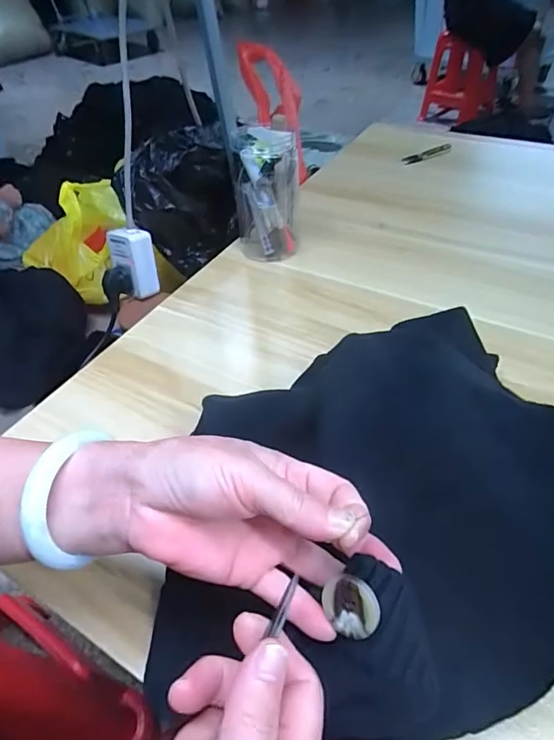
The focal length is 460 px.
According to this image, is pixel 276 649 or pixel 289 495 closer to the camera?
pixel 276 649

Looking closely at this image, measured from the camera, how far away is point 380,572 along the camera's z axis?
0.21 meters

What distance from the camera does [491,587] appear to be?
9.79 inches

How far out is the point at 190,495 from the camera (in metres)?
0.20

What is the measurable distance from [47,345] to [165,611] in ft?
1.72

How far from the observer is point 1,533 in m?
0.24

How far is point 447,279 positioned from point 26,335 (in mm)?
615

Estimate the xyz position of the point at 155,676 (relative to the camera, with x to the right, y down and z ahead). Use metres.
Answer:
(-0.078, 0.197, 0.301)

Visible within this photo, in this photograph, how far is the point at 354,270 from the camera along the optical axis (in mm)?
610

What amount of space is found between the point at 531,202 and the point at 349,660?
697 mm

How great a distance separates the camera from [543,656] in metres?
0.24

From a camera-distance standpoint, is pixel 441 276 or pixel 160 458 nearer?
pixel 160 458

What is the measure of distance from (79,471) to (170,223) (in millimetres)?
478

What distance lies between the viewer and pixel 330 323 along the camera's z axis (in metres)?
0.54

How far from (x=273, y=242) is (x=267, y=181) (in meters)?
0.08

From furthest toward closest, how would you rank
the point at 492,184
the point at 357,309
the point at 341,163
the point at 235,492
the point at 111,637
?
the point at 341,163 > the point at 492,184 > the point at 357,309 > the point at 111,637 > the point at 235,492

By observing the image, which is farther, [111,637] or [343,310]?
[343,310]

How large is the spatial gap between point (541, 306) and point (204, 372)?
0.39m

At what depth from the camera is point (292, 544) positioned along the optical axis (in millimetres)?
235

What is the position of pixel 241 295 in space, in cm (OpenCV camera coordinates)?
(-4.5, -9.4, 58.5)

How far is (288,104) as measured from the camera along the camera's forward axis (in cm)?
82.3

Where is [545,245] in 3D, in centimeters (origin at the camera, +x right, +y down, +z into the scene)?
(35.6, -16.5, 61.3)

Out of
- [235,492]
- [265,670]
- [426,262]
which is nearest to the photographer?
[265,670]
